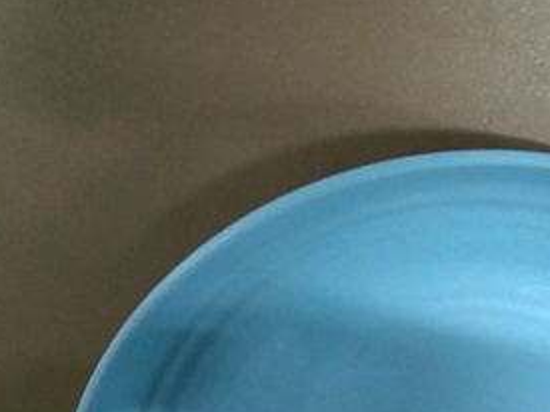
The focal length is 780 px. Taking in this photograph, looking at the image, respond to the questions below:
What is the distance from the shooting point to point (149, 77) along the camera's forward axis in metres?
0.18

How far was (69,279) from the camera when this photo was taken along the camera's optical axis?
197mm

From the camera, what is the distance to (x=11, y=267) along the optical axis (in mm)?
198

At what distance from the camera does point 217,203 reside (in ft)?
0.62

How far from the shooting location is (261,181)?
0.19 metres

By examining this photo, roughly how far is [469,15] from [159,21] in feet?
0.23

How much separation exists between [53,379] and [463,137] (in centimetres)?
12.0

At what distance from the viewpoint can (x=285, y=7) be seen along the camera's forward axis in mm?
177

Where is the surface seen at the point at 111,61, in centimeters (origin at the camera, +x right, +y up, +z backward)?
(-3.7, 3.3, -18.5)

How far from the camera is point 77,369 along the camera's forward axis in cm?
20.2

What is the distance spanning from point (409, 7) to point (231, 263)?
0.228 ft

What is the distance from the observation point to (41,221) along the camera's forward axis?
0.639 ft

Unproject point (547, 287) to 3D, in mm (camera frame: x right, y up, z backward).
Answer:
(64, -19, -177)

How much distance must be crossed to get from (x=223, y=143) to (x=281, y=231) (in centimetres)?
3.0

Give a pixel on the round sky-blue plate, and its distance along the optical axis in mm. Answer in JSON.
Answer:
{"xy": [319, 365], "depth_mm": 188}
